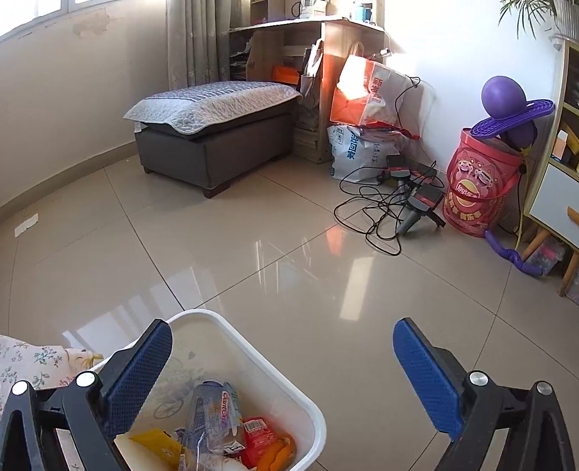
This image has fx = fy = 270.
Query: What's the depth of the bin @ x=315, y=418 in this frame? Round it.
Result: roughly 0.20 meters
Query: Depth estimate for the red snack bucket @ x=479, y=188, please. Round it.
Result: roughly 0.76 meters
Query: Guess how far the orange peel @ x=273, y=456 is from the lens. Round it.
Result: roughly 0.28 meters
